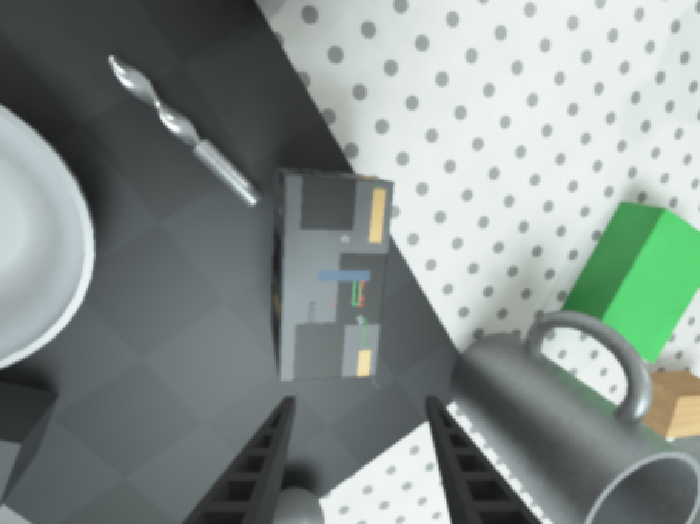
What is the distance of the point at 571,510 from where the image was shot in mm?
168

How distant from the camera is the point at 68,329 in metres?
0.199

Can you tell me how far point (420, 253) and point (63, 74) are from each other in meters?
0.195

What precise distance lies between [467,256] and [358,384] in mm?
107

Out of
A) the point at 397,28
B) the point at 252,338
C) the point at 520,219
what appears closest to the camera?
the point at 397,28

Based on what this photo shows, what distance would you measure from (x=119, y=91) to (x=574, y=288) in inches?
11.54

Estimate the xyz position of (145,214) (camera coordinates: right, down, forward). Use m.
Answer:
(-0.100, -0.023, 0.194)

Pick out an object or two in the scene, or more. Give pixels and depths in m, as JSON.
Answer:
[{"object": "ball", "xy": [298, 521], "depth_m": 0.227}, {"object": "mug", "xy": [578, 438], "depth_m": 0.178}, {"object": "block", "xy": [643, 275], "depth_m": 0.244}, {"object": "box", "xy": [329, 272], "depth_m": 0.160}]

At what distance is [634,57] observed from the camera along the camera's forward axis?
0.780 feet

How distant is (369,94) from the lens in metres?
0.205

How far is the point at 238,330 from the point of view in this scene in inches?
8.71

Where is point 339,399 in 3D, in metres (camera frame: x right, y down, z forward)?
(-0.006, 0.087, 0.250)

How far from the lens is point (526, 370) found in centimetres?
22.4

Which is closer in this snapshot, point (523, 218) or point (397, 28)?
point (397, 28)

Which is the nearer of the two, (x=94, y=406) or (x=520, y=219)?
(x=94, y=406)

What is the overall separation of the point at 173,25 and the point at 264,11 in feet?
0.136

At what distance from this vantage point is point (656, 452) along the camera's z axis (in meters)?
0.161

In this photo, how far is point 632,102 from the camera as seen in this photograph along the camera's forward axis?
0.807ft
